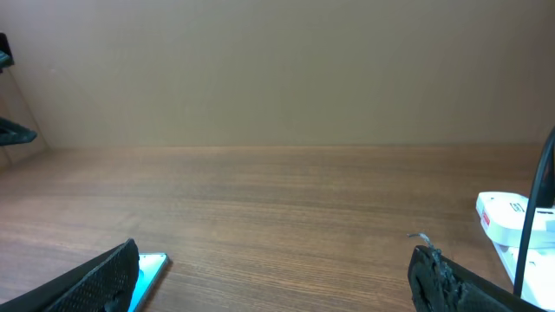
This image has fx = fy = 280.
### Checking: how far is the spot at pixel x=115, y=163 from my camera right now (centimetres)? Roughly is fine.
About 71 cm

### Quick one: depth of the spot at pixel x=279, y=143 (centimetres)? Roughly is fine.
About 67 cm

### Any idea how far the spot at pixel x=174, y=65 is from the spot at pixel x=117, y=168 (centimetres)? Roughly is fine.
About 28 cm

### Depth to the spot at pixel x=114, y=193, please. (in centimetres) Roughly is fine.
About 56 cm

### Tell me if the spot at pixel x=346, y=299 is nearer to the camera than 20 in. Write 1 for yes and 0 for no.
1

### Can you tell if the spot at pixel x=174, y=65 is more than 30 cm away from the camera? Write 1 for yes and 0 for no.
1

